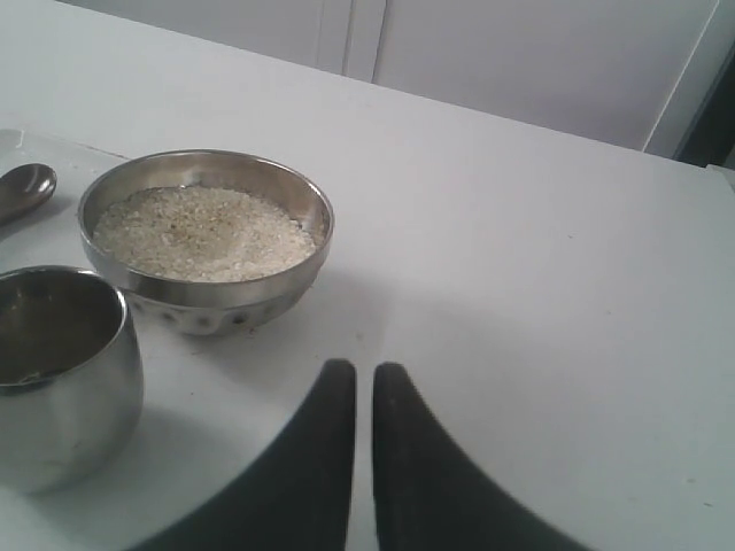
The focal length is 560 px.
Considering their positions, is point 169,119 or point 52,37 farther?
point 52,37

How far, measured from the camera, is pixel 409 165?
59.5cm

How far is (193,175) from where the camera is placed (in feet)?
1.254

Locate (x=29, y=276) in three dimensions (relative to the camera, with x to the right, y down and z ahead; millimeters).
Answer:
(-153, 12, 259)

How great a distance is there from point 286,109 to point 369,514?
609mm

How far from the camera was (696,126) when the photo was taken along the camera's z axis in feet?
3.537

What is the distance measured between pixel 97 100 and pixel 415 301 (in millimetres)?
417

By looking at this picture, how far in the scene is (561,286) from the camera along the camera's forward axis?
1.515 feet

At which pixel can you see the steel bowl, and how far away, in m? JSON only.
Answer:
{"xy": [207, 237], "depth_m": 0.354}

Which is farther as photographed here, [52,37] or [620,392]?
[52,37]

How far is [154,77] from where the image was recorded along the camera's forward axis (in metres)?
0.675

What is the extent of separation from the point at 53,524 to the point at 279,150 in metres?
0.397

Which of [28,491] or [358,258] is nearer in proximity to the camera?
[28,491]

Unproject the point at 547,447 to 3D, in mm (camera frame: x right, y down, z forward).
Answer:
(105, 114, 330)

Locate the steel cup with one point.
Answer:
(60, 370)

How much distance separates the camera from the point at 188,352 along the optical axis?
34.4cm

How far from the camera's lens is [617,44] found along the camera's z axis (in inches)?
39.15

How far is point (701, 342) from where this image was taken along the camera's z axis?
1.410ft

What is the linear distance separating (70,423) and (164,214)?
0.149 meters
